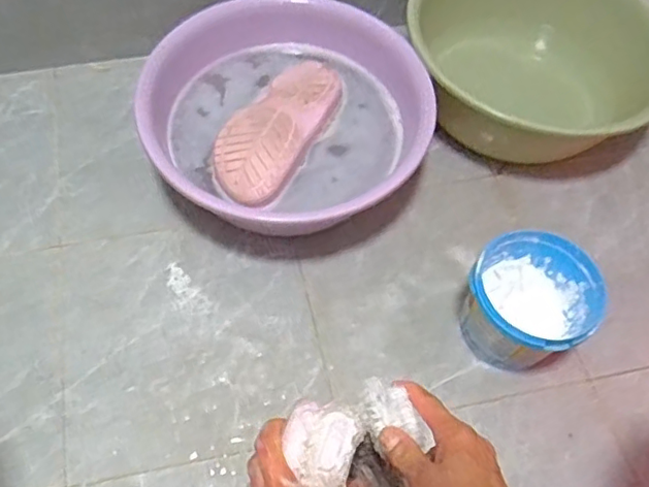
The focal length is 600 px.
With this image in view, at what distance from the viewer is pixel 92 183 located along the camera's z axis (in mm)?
800

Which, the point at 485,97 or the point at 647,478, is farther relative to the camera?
the point at 485,97

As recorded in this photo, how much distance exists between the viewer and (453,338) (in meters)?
0.732

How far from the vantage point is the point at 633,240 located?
31.75 inches

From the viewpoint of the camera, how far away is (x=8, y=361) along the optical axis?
2.191ft

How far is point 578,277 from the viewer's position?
2.217 feet

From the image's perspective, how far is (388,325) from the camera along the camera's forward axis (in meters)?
0.731

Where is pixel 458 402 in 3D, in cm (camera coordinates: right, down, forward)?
(15.1, 18.0, 69.1)

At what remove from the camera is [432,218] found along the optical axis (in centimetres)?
81.1

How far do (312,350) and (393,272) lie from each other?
14.8 centimetres

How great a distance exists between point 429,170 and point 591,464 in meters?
0.408

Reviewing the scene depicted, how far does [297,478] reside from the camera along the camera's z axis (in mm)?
423

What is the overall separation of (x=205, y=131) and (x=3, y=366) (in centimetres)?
37.3

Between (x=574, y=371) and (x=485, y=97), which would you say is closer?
(x=574, y=371)

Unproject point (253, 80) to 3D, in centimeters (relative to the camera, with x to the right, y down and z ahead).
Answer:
(-9.8, -22.3, 81.9)

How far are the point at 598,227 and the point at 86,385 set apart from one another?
670 mm

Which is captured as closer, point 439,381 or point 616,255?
point 439,381

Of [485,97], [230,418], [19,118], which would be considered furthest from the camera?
[485,97]

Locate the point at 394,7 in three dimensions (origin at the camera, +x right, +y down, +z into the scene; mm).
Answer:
(104, -354, 912)

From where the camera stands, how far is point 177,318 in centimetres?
71.4

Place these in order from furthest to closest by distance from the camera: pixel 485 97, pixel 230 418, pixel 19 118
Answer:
pixel 485 97
pixel 19 118
pixel 230 418

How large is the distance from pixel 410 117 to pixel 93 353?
48.4cm

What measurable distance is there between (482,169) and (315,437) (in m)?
0.549
